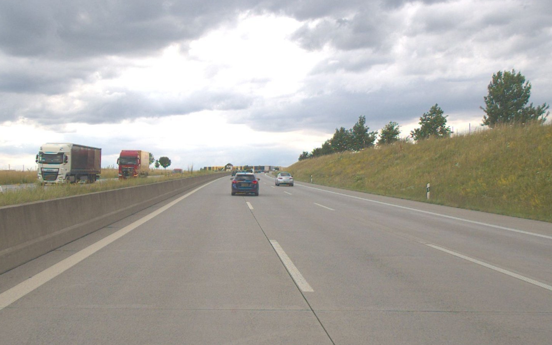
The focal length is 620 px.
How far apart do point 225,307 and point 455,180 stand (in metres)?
40.0

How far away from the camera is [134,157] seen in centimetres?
7890

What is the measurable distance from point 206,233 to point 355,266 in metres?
5.90

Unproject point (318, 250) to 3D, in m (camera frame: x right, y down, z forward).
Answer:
(0.83, 1.48, 12.41)

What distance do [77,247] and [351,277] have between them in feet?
19.1

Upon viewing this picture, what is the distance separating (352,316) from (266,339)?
138 cm

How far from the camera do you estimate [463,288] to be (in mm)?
8613

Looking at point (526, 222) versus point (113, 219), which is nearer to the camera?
point (113, 219)

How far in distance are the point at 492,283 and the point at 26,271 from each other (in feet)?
22.4

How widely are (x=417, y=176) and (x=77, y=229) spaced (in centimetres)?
4465

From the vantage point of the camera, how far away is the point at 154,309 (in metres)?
6.92

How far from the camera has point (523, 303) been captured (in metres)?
7.65

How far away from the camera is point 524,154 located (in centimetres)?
4172

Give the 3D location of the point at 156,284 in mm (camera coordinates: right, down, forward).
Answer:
(-1622, 1448, 8368)

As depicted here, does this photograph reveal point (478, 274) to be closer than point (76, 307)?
No

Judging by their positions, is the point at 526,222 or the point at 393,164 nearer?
the point at 526,222

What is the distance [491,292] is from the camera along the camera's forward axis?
834 cm

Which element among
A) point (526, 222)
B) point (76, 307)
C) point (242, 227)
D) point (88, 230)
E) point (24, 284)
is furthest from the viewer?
point (526, 222)

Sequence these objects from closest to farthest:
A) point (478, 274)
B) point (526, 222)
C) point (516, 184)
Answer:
1. point (478, 274)
2. point (526, 222)
3. point (516, 184)

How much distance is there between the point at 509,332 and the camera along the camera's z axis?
6245 mm

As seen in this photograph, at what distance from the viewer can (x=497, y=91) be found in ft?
214

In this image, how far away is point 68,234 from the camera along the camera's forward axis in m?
12.7

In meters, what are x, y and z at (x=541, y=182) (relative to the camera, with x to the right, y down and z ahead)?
(13.80, 0.50, 32.86)
